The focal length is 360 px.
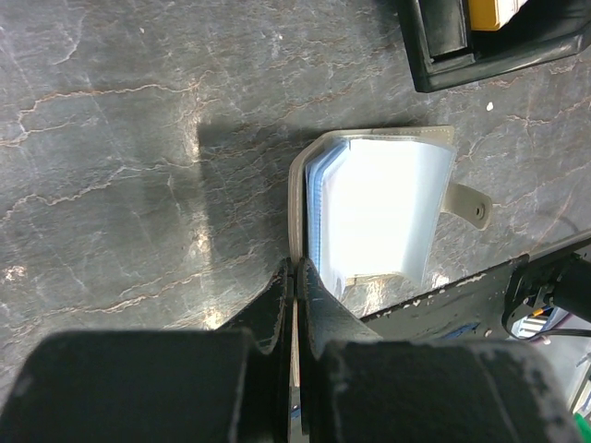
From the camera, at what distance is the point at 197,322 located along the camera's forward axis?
0.194 metres

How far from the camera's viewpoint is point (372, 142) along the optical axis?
0.645ft

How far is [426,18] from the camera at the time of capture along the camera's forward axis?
0.158m

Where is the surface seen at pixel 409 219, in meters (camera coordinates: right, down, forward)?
(0.068, -0.002, 0.227)

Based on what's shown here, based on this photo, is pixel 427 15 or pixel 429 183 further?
pixel 429 183

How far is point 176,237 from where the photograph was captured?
17.0 centimetres

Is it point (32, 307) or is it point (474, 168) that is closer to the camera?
point (32, 307)

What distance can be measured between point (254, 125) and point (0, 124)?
9.5 centimetres

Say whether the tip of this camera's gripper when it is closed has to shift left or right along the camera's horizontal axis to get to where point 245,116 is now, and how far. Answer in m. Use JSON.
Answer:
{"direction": "left", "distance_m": 0.024}

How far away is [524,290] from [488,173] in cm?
18.0

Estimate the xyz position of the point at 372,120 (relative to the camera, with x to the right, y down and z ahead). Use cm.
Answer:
(4.1, -5.8, 20.6)

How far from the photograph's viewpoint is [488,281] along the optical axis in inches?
13.99

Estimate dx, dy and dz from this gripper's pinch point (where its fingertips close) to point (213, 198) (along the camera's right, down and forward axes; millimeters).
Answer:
(-40, -31, 24)

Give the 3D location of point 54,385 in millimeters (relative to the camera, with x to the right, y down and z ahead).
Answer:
(-21, 14, 31)

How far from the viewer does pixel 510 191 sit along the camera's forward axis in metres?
0.316

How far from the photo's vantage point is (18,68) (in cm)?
12.0

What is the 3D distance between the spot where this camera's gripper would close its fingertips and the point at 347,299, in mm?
114

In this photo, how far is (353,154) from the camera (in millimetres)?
193

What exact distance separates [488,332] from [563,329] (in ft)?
0.631

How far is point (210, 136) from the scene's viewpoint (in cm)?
16.1

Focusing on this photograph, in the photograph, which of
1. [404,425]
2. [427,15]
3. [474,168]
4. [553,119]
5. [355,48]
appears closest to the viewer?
[404,425]

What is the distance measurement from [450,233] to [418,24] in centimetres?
17.7

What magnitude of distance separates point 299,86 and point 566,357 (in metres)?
0.692

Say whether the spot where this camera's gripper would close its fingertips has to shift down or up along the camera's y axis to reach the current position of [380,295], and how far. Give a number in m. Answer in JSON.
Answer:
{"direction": "down", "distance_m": 0.035}

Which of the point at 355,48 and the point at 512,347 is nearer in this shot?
the point at 512,347

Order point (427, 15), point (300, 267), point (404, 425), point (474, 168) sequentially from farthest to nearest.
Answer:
point (474, 168), point (427, 15), point (300, 267), point (404, 425)
